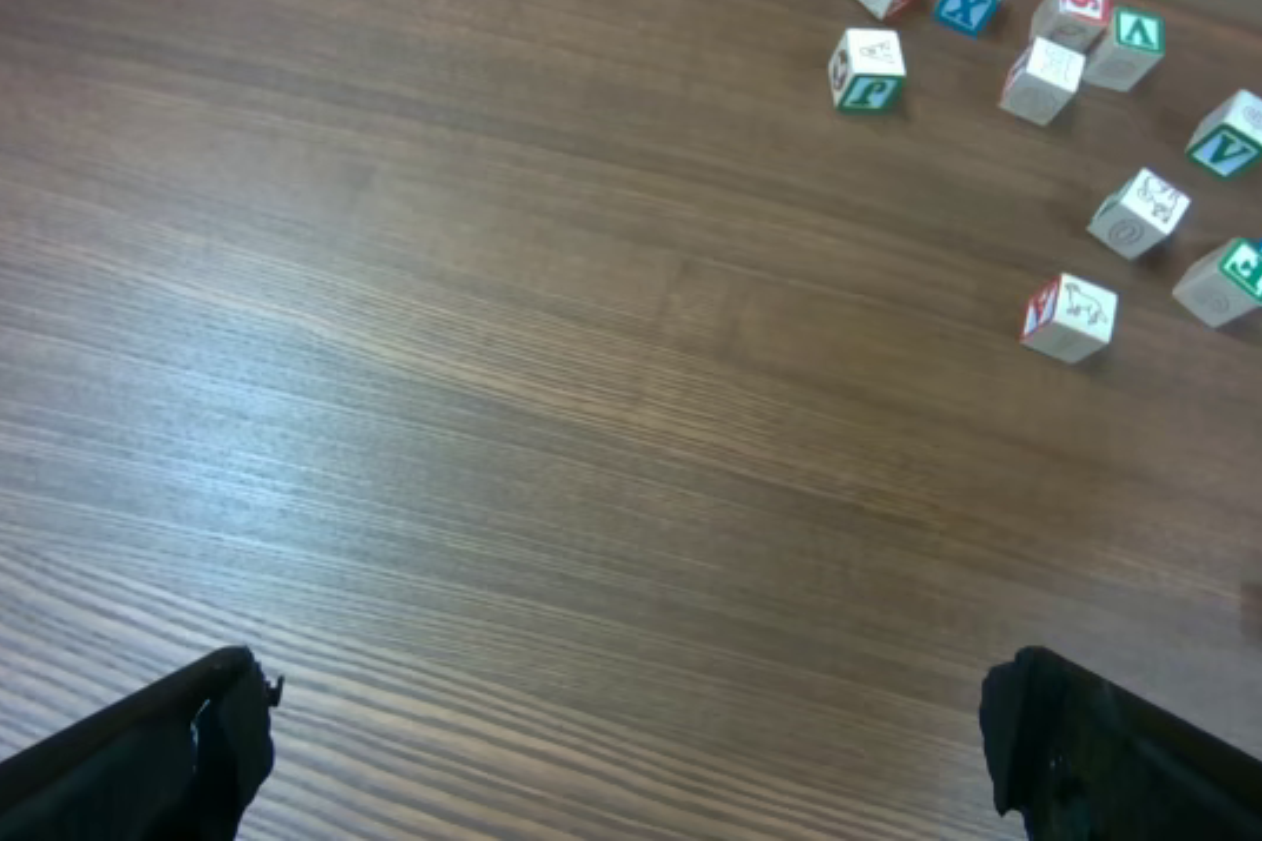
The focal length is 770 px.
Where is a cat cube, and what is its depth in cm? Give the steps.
Position in the image: (1138, 217)
Edge pixels: (1114, 196), (1169, 237)
Size in the image = √((1169 - 1114)² + (237 - 196)²) = 69 px
Physical size ≈ 3.6 cm
Depth = focal length × physical size / size in the image = 770 × 3.6 / 69 = 40.2 cm
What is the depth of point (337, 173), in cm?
39.0
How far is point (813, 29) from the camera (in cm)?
45.6
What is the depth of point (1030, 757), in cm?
8.9
